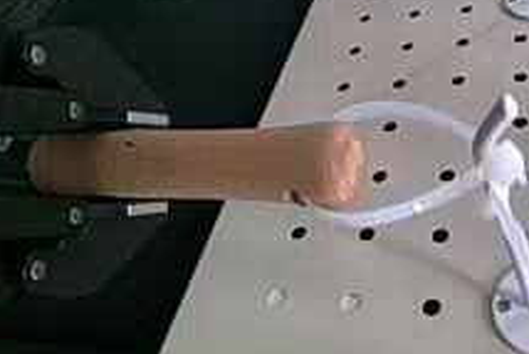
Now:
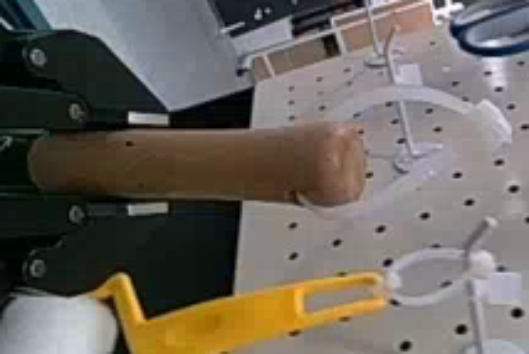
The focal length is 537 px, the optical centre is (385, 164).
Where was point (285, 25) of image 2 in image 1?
out of view
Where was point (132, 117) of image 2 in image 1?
on the gripper
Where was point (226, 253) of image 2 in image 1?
out of view
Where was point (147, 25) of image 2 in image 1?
out of view
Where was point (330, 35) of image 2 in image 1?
out of view
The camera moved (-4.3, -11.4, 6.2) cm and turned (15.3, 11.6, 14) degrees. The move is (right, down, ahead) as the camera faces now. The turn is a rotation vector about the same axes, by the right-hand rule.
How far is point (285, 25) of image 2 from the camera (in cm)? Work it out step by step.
Same point in image 1: out of view, so can't triangulate
Depth ≈ 450.0 cm
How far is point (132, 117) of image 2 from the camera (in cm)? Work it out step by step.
Same point in image 1: it moves with the camera, so can't triangulate
Depth ≈ 12.7 cm
